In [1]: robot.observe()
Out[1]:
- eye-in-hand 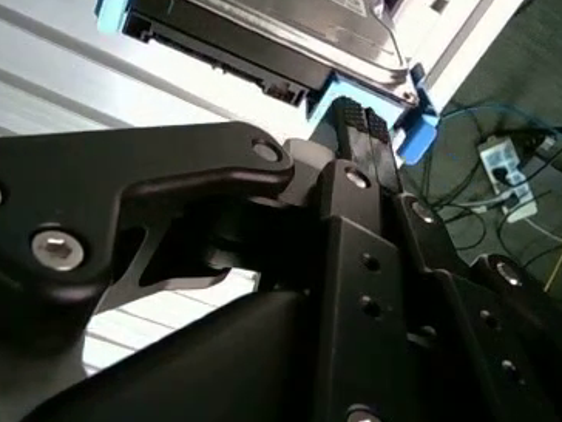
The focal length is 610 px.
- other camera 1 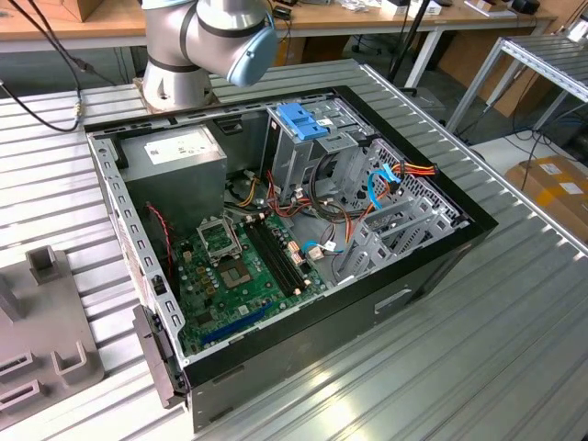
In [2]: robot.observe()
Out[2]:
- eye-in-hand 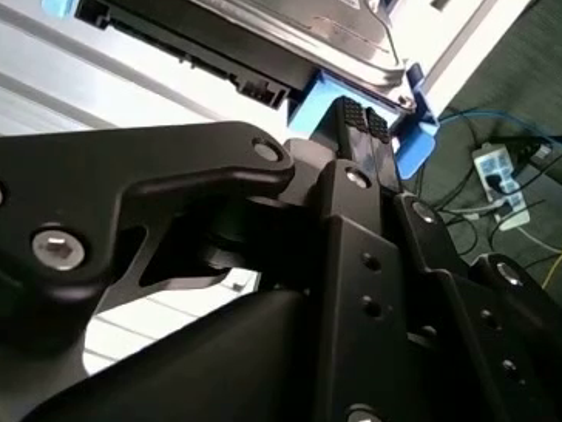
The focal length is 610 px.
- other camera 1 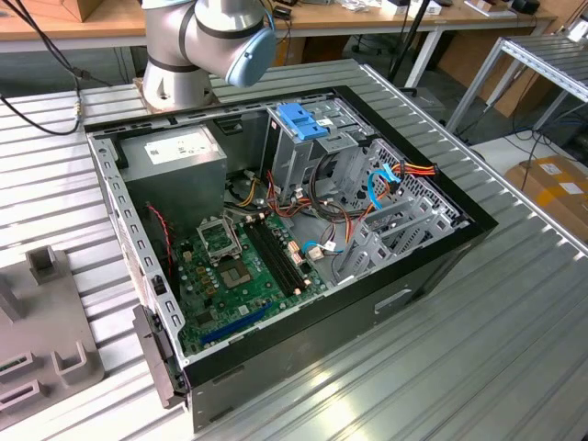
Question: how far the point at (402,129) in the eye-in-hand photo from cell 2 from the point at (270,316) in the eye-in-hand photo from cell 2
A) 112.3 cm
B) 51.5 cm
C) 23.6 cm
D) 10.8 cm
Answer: D

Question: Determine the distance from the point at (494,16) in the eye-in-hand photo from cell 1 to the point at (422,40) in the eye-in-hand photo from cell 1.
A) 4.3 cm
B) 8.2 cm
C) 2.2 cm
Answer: A

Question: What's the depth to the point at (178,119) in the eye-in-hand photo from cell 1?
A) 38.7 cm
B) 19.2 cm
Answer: A

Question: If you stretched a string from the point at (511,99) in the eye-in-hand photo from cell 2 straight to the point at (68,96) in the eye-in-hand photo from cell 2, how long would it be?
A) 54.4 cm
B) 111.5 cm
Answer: B

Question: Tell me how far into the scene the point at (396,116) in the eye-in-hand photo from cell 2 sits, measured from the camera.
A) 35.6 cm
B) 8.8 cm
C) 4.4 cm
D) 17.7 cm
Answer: D

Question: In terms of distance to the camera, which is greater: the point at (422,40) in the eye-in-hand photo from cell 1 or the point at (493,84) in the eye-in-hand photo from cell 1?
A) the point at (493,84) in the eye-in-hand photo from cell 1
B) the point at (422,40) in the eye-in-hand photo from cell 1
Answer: A

